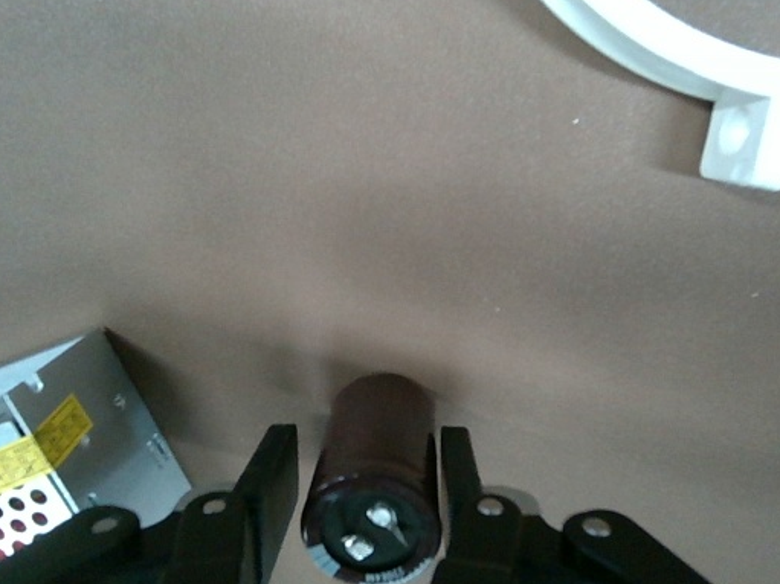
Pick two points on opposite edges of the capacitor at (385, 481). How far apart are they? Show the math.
Physical size: about 2.7 cm
Endpoints: (312, 481), (435, 481)
Size in pixels = 435 - 312 = 123 px
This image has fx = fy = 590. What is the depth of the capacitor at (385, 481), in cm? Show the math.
Depth = focal length * physical size / size in pixels = 590 * 2.7 / 123 = 13.0 cm
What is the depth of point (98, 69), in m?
0.143
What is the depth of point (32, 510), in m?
0.131
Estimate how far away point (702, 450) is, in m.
0.164
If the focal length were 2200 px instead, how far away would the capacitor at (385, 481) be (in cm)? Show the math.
Depth = focal length * physical size / size in pixels = 2200 * 2.7 / 123 = 48.3 cm
